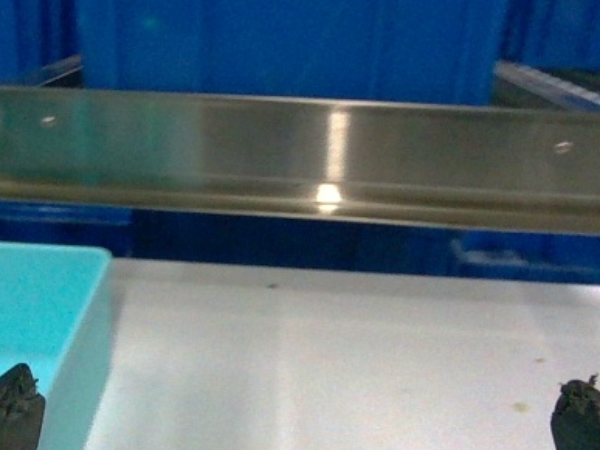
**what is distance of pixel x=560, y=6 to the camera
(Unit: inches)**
35.8 inches.

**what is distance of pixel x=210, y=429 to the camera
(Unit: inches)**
16.5 inches.

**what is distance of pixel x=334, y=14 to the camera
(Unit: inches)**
18.9 inches.

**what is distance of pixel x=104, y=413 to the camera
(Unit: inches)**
16.5 inches.

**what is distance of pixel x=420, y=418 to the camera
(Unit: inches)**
17.7 inches.

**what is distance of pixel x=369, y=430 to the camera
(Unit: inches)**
17.1 inches.

